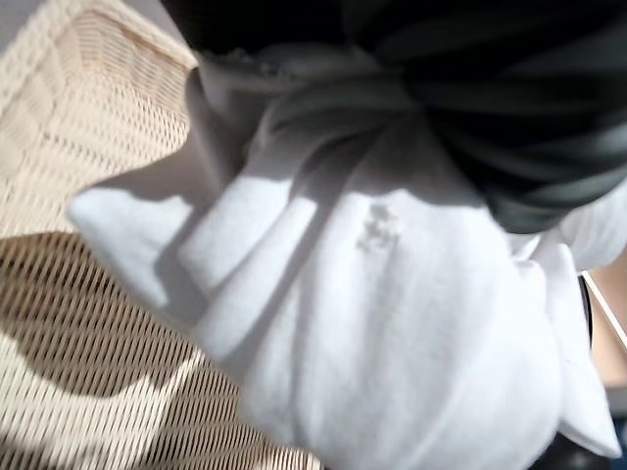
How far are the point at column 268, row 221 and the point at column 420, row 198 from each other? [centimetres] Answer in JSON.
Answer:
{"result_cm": 3.6}
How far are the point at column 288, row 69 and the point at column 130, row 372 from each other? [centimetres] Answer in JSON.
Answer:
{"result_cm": 24.7}
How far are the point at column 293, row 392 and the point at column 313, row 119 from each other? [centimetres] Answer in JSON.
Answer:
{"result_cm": 6.3}
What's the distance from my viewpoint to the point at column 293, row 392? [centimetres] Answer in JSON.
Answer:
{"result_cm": 7.0}
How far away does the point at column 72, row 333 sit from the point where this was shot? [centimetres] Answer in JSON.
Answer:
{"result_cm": 20.9}
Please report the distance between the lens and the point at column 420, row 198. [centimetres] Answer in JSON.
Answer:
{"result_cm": 7.1}
